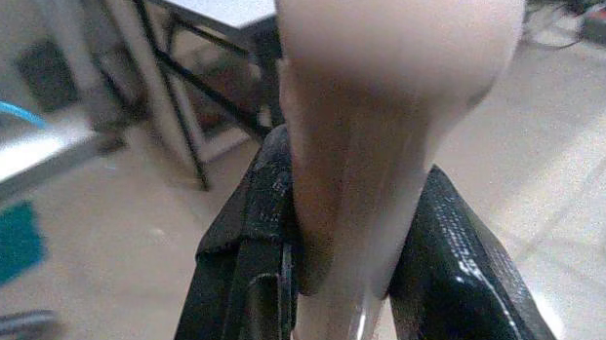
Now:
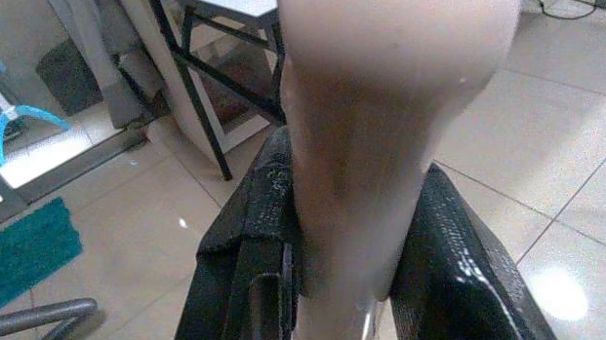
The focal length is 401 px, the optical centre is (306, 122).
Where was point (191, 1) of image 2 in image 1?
[175, 8]
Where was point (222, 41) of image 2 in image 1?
[205, 49]
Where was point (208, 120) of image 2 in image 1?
[188, 128]
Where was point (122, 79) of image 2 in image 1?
[102, 81]
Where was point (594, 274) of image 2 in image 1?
[570, 305]
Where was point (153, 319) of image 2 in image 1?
[117, 334]
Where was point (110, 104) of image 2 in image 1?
[88, 105]
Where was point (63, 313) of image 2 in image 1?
[18, 325]
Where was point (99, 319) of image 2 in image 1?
[58, 333]
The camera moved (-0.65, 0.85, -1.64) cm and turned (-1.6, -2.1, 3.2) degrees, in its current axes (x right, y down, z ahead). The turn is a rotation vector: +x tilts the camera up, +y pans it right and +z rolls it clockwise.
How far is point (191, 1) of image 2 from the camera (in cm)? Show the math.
Match in image 1: (175, 8)
Lens distortion: small
With the camera's turn undone = (175, 8) rotated by (1.6, 2.1, -3.2) degrees = (184, 4)
Parallax in x = 184 - 191 = -7 px, too small to triangulate
Estimated depth ≈ 55.9 cm
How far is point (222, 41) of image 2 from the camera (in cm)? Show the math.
Match in image 1: (205, 49)
Lens distortion: small
With the camera's turn undone = (205, 49) rotated by (1.6, 2.1, -3.2) degrees = (216, 43)
Parallax in x = 216 - 222 = -6 px, too small to triangulate
Estimated depth ≈ 112.5 cm
